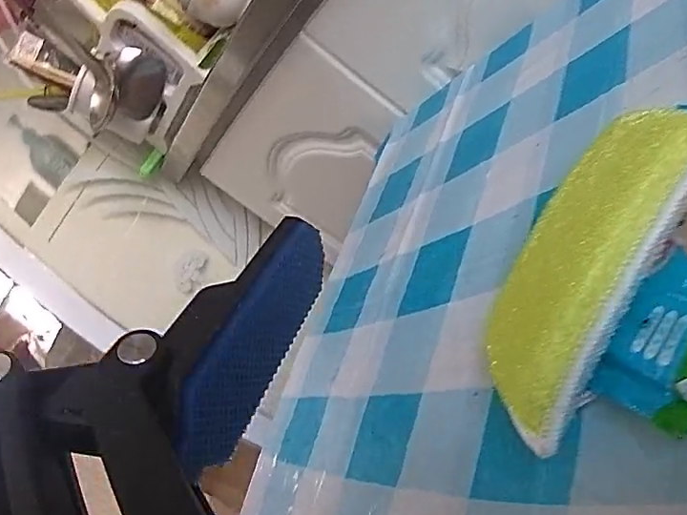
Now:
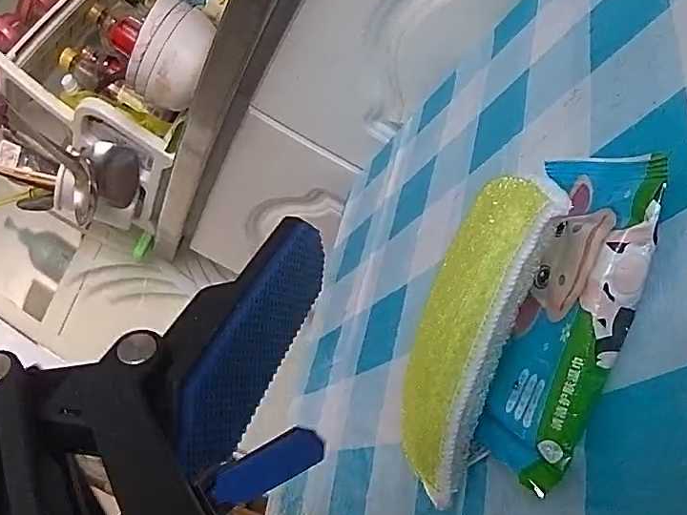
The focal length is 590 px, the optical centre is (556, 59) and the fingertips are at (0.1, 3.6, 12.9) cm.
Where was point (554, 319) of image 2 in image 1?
out of view
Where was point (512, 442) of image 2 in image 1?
[636, 384]
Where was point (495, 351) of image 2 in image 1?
[637, 283]
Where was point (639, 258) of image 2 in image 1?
out of view
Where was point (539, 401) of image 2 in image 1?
[682, 337]
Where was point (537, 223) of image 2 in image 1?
out of view
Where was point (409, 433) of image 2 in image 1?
[506, 374]
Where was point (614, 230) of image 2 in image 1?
out of view
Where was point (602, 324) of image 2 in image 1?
out of view
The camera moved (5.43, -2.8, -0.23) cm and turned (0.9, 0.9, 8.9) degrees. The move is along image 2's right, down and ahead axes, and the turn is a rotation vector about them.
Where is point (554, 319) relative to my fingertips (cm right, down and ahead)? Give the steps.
Match in image 1: out of view, so can't triangulate
Depth ≈ 18.5 cm
Right of the camera ≈ -0.1 cm
Down from the camera ≈ 8.7 cm
From the fingertips = (right, down, depth) − fingertips = (-0.1, 8.7, 18.5) − (0.1, 3.6, 12.9) = (-0.2, 5.1, 5.6) cm
Between the fingers? no
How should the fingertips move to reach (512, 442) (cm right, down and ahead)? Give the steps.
Match in image 1: (636, 384)
Lens distortion: too large to triangulate
Depth ≈ 16.7 cm
Right of the camera ≈ -1.5 cm
Down from the camera ≈ 12.9 cm
From the fingertips = (right, down, depth) − fingertips = (-1.5, 12.9, 16.7) − (0.1, 3.6, 12.9) = (-1.6, 9.3, 3.8) cm
Between the fingers? no
